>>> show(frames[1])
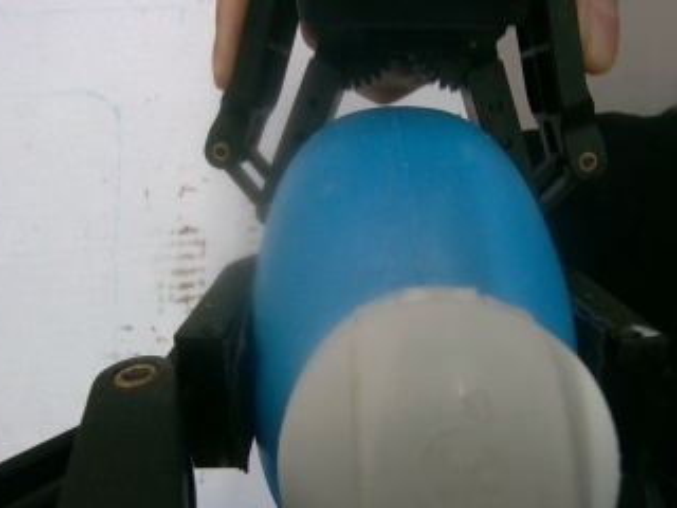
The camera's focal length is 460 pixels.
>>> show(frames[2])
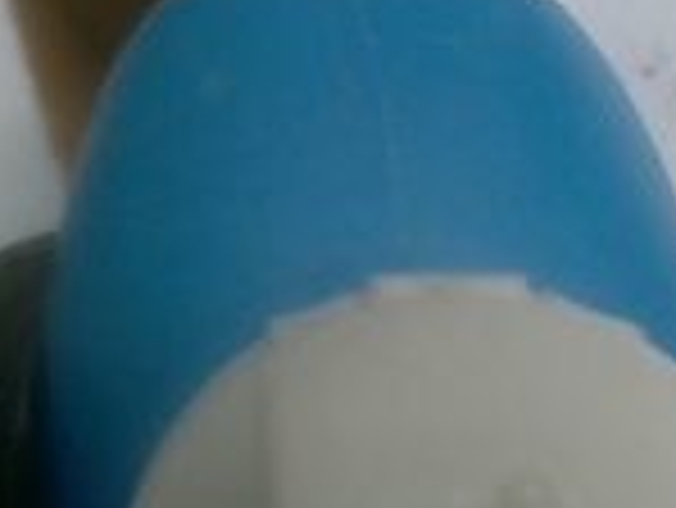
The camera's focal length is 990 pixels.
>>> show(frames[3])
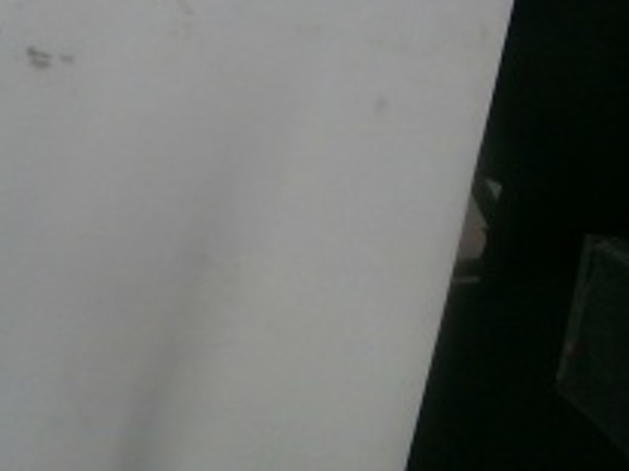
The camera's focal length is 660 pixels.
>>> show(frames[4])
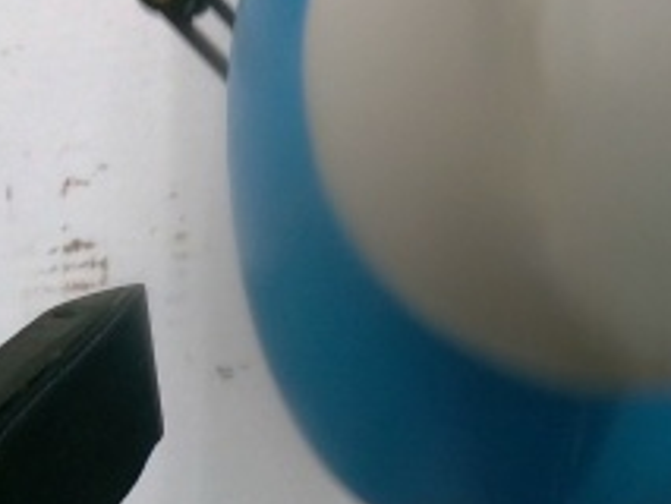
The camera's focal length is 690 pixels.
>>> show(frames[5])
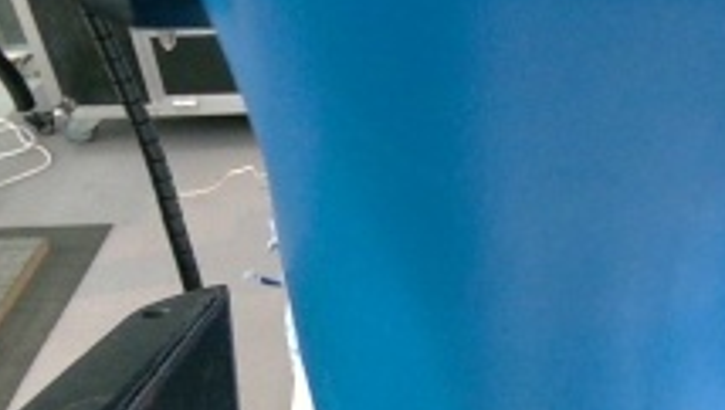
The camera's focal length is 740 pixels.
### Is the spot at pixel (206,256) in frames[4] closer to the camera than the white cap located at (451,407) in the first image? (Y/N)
N

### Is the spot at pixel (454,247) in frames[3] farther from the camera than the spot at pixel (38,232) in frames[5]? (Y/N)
N

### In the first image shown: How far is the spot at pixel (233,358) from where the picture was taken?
7.8 centimeters

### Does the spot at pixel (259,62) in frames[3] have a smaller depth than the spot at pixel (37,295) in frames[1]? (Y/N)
Y

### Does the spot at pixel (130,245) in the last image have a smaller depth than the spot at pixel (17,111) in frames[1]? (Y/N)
N

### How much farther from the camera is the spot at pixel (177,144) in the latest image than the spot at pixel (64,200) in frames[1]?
182.3 centimeters

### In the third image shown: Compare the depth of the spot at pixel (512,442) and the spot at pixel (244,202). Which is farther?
the spot at pixel (512,442)

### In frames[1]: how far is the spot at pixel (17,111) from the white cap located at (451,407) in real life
47.1 centimeters

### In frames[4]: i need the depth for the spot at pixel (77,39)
38.9 centimeters

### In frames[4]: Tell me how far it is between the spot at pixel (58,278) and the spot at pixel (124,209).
4.9 centimeters

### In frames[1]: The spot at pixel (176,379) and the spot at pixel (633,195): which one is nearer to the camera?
the spot at pixel (176,379)

